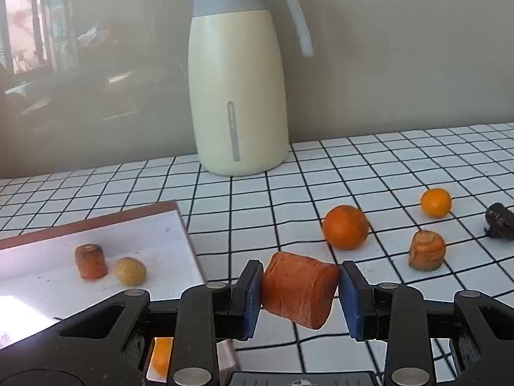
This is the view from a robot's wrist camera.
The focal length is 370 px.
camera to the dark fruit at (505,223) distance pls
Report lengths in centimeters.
I'd say 30.6 centimeters.
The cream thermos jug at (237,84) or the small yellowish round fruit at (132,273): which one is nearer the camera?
The small yellowish round fruit is closer to the camera.
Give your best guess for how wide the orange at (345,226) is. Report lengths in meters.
The orange at (345,226): about 0.041 meters.
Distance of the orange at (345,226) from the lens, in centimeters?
32.0 centimeters from the camera.
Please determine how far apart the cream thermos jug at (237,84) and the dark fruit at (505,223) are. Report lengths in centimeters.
Around 33.6 centimeters.
